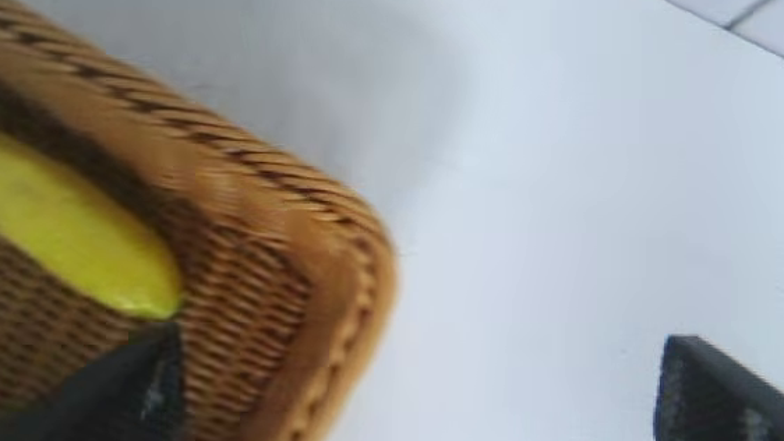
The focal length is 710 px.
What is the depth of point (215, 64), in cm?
33.3
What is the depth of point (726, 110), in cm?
33.6
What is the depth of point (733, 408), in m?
0.097
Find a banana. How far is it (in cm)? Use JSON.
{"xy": [32, 200], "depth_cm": 28.4}
